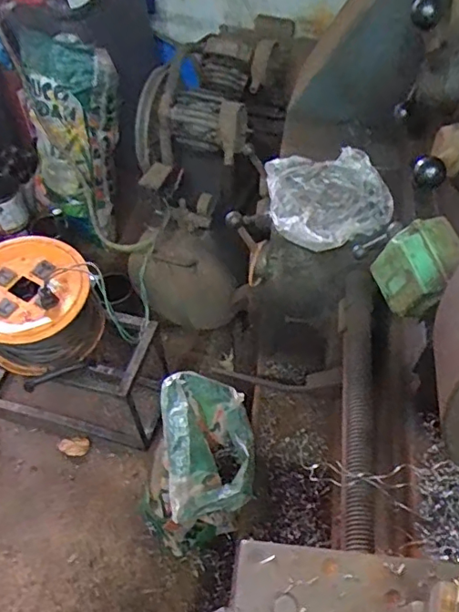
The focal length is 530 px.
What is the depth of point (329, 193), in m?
0.902
